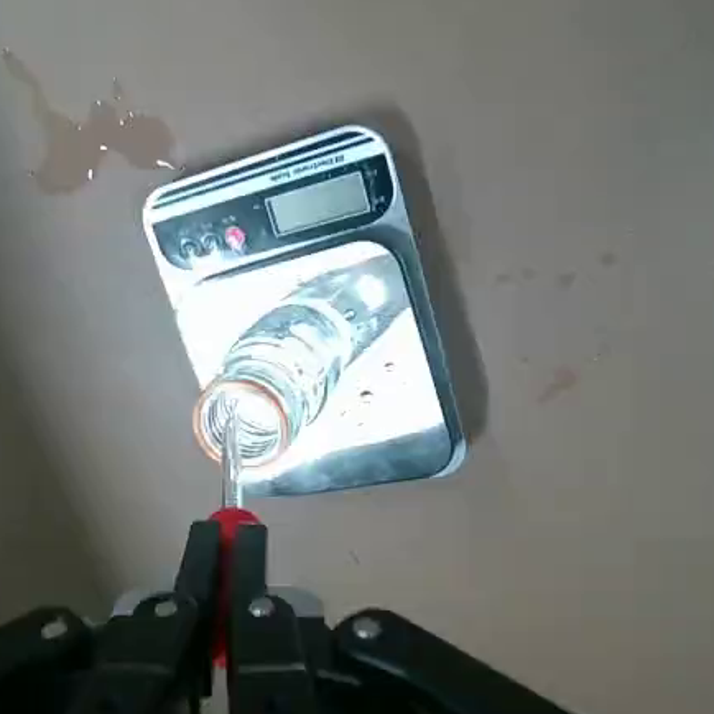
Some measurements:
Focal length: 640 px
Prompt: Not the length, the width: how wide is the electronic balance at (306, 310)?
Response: My estimate is 5.5 in.

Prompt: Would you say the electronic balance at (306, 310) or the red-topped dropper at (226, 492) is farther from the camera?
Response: My answer is the electronic balance.

